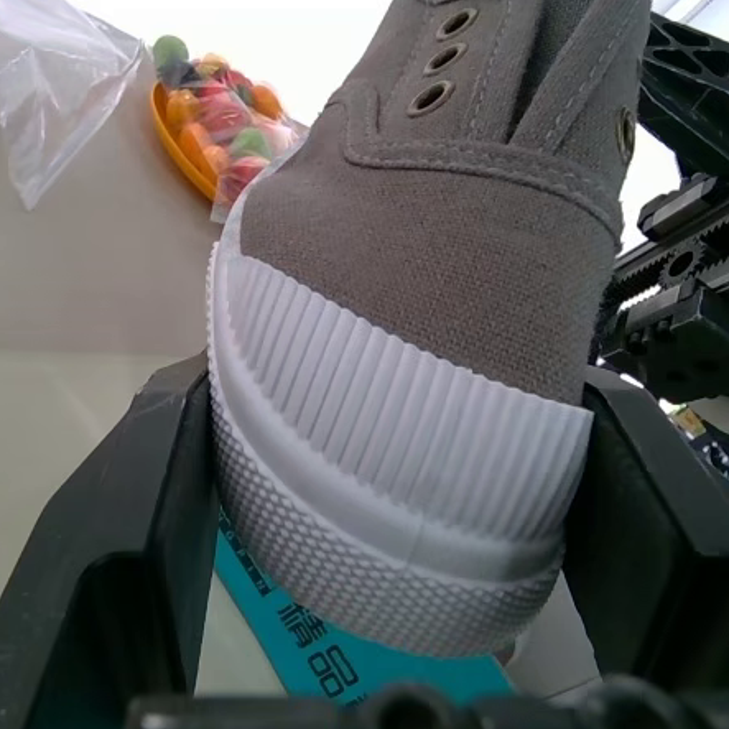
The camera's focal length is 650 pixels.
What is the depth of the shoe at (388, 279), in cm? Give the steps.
Actual size: about 4.7 cm
Opposite edges: (213, 252), (597, 313)
Size in the image = sqrt((597 - 213)^2 + (313 - 252)^2) = 389 px
Distance from the camera = focal length * actual size / size in the image = 650 * 4.7 / 389 = 7.9 cm
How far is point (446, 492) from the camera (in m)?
0.07
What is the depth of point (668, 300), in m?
0.16
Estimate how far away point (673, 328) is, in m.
0.15
